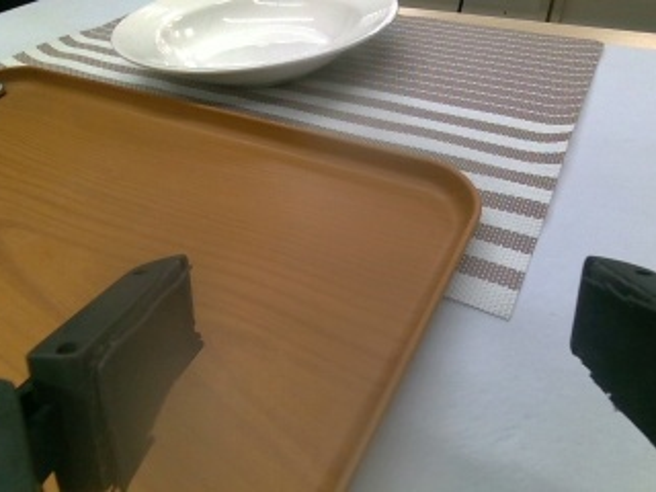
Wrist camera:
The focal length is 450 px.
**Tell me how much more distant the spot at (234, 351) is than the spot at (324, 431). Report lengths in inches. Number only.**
0.8

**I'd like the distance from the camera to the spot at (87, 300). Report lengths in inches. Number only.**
7.0

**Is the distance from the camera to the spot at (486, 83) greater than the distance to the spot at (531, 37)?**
No

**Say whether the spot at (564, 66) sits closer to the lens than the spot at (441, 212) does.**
No

